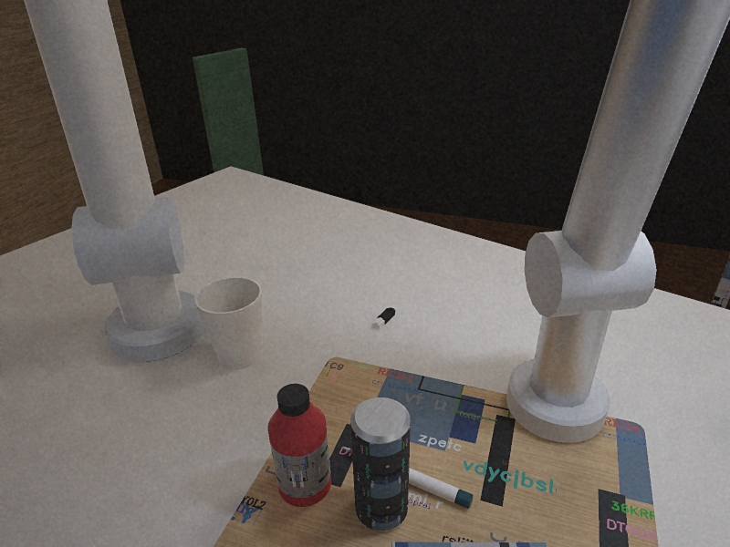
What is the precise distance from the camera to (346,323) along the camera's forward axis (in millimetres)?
803

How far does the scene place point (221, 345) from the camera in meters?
0.69

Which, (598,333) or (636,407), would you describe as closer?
(598,333)

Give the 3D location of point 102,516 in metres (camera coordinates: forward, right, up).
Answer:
(0.537, -0.268, -0.248)

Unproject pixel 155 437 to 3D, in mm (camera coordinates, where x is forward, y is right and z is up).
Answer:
(623, -248, -194)

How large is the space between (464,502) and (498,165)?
7.902ft

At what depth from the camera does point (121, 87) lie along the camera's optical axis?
0.61 meters

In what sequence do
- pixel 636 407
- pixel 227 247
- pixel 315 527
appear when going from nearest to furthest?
pixel 315 527, pixel 636 407, pixel 227 247

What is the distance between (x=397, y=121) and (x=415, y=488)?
246.7cm

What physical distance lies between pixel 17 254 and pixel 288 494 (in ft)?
2.64

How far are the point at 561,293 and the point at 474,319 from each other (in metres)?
0.31

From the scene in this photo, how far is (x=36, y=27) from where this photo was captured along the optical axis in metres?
0.56

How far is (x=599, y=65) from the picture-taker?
233.9 cm

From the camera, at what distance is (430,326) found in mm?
790

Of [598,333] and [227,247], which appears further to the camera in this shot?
[227,247]

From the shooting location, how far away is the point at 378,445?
445 mm

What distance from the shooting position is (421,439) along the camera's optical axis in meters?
0.61

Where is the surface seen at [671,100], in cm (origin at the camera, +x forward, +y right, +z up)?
(38.9, 22.6, 12.8)

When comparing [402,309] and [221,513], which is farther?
[402,309]

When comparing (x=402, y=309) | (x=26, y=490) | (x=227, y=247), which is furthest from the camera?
(x=227, y=247)

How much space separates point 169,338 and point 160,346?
0.02m

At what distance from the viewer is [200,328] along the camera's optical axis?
2.545ft

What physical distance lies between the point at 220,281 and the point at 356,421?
1.136ft
